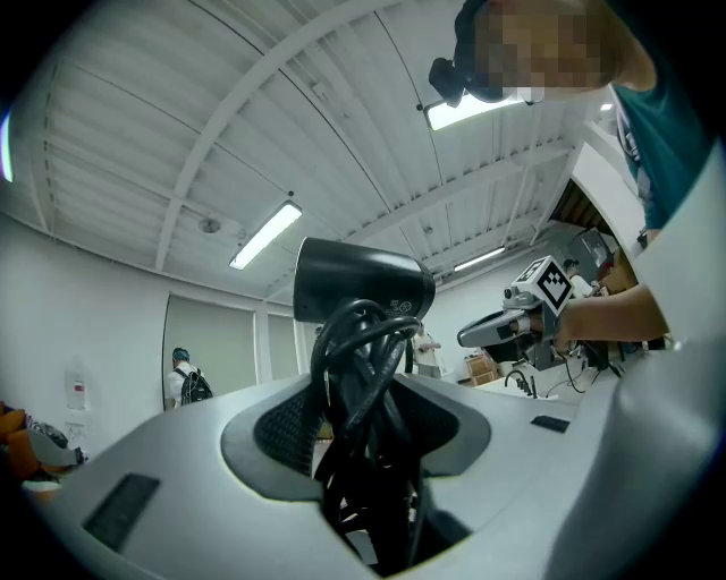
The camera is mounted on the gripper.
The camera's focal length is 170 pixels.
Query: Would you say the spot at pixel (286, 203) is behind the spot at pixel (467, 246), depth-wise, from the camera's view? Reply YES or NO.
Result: NO.
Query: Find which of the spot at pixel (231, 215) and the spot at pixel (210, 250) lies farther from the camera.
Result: spot at pixel (210, 250)
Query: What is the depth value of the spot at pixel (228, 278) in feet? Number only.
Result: 8.3
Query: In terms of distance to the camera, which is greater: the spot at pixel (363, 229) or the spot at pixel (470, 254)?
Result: spot at pixel (470, 254)
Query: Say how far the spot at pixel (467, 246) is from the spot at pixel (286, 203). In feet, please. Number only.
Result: 11.6
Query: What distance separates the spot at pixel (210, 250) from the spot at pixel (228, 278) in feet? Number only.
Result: 2.6
